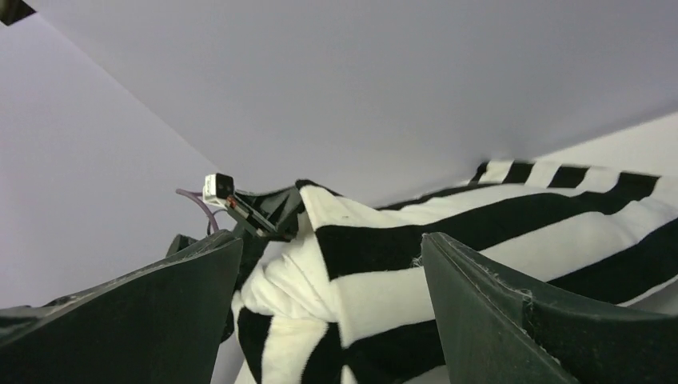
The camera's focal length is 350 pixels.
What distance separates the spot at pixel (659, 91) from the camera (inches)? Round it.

That's 25 in.

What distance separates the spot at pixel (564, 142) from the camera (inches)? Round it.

That's 29 in.

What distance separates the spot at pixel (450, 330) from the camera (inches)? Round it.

That's 4 in.

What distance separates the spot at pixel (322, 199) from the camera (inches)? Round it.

That's 18 in.

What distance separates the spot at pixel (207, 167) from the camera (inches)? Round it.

That's 43 in.

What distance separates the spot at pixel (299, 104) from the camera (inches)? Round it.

That's 34 in.

